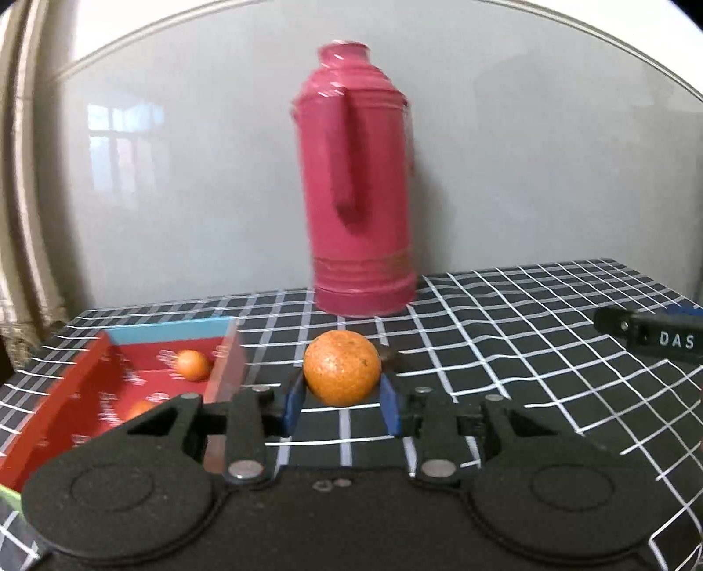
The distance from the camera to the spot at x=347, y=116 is 29.9 cm.
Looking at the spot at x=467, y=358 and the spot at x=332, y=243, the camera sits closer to the spot at x=467, y=358.
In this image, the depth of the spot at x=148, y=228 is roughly 51.3 cm.
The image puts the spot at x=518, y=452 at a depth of 6.0 cm.
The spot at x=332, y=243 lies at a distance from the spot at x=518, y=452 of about 35.2 cm.
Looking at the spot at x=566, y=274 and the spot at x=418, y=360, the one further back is the spot at x=566, y=274.
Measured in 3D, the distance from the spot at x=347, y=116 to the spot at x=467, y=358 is 27.3 cm.
